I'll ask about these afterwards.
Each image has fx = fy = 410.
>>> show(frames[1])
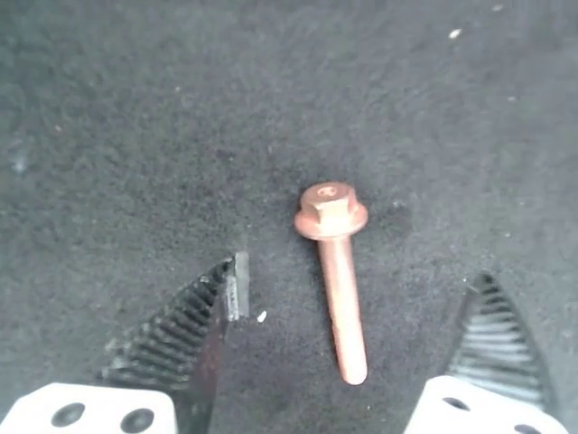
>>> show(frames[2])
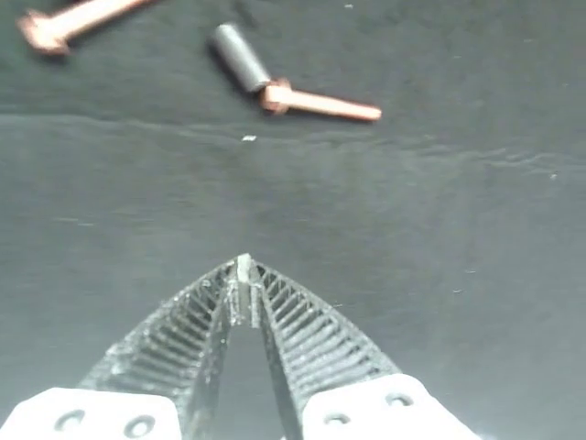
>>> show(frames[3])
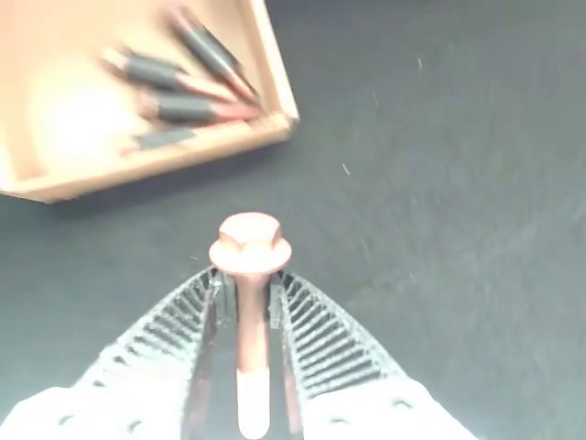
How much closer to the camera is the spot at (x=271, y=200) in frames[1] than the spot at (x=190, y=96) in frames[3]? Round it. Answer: 13 cm
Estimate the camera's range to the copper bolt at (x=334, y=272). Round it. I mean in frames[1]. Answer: 13 cm
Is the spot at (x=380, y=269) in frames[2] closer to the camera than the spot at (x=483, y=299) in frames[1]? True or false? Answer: false
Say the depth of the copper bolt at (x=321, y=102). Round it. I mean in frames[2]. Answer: 25 cm
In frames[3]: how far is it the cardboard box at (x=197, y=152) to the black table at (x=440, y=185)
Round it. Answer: 16 cm
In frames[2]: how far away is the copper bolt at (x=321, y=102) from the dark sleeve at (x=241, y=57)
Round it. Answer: 5 cm
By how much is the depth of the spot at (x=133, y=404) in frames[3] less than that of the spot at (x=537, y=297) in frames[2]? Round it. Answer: 24 cm
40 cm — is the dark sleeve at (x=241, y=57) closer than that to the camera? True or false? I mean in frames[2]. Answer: true
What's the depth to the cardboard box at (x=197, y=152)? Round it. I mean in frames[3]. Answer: 23 cm
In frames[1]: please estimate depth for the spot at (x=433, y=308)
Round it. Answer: 14 cm
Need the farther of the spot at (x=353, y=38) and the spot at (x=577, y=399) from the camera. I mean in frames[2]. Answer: the spot at (x=577, y=399)
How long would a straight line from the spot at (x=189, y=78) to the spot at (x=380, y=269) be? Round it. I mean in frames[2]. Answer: 17 cm
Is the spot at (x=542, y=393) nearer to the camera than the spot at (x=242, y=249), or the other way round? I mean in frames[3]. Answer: the spot at (x=242, y=249)
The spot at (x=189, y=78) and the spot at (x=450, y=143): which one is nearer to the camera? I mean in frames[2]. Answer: the spot at (x=189, y=78)
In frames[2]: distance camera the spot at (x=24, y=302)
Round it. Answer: 23 cm
